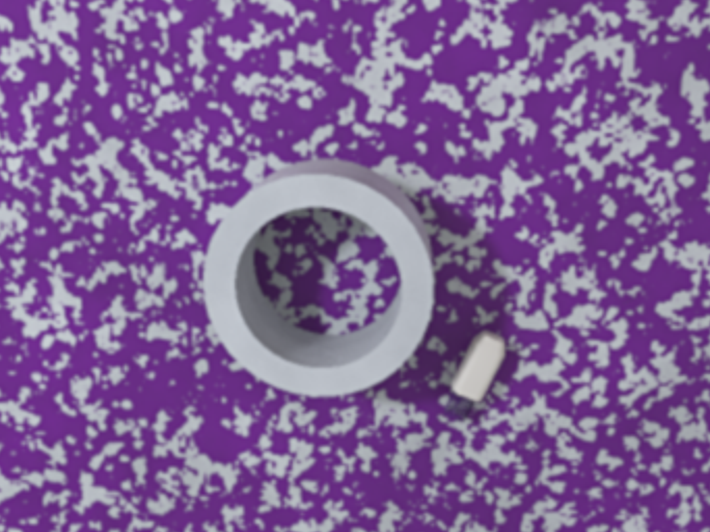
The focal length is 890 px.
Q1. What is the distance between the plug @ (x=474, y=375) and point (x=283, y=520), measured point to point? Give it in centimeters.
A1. 14.1 cm.

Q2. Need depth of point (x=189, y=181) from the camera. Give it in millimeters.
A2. 446 mm.

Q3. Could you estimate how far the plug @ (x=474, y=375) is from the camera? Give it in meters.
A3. 0.445 m.

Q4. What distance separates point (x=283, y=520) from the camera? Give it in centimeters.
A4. 49.0 cm.

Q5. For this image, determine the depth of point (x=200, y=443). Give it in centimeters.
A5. 48.1 cm.

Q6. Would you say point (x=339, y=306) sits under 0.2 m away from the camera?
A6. No.

